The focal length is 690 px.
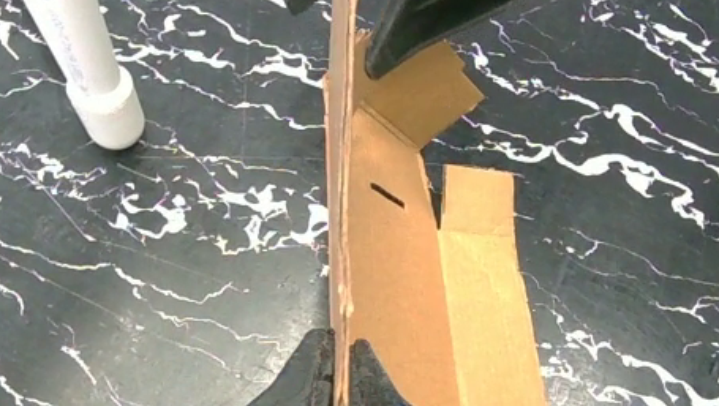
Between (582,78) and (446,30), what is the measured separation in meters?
0.162

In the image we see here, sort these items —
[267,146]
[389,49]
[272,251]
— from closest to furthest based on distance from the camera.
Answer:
[389,49]
[272,251]
[267,146]

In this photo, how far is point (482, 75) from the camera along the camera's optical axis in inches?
18.11

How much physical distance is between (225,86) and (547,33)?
0.728 feet

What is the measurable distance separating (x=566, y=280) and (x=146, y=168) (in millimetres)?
252

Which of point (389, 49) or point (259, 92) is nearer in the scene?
point (389, 49)

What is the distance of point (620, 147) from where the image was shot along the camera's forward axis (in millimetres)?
436

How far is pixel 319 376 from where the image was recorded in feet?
0.370

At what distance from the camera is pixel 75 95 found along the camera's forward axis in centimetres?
37.0

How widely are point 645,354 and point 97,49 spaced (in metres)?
0.325

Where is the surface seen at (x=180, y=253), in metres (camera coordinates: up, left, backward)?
(-0.028, 0.099, -0.378)

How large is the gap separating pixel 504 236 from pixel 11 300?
27.4cm

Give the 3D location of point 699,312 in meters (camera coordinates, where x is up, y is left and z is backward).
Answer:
(-0.061, -0.190, -0.379)

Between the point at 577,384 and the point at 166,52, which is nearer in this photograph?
the point at 577,384

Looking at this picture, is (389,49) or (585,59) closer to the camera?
(389,49)

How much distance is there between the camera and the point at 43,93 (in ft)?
1.408

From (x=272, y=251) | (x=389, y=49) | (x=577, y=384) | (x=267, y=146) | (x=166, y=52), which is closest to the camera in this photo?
(x=389, y=49)

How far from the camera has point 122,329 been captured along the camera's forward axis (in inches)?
13.88

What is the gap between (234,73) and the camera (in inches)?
17.60

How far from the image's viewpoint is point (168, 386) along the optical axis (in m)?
0.338

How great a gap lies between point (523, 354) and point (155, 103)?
0.267m

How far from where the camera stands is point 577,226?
40.3 centimetres

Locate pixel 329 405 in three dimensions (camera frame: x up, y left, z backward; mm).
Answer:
(-34, 5, -111)
